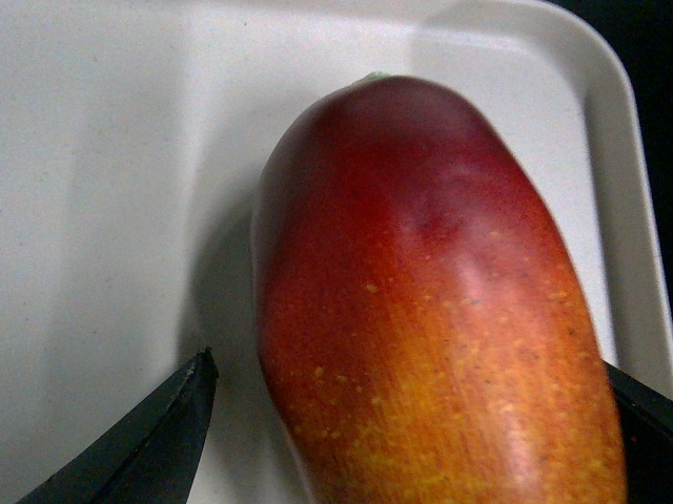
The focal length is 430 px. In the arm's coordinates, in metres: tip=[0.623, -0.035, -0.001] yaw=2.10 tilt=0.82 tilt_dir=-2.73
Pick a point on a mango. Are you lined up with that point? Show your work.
Mango: at (431, 305)
Spot straight below the gripper: (383, 356)
Gap right in the picture ≈ -0.001 m
Gap up in the picture ≈ 0.005 m
Picture right, in the arm's axes = (cos(yaw), sin(yaw)) = (cos(2.10), sin(2.10)) = (-0.505, 0.863)
Picture up, in the arm's axes = (-sin(yaw), cos(yaw)) = (-0.863, -0.505)
Move = gap right · picture right + gap up · picture up = -0.001 · (-0.505, 0.863) + 0.005 · (-0.863, -0.505) = (-0.004, -0.003) m
New position = tip + move = (0.623, -0.035) + (-0.004, -0.003) = (0.619, -0.038) m
Distance to move = √((-0.004)² + (-0.003)²) = 0.005 m
Lined up (within 0.02 m)? 0.005 < 0.02, so yes
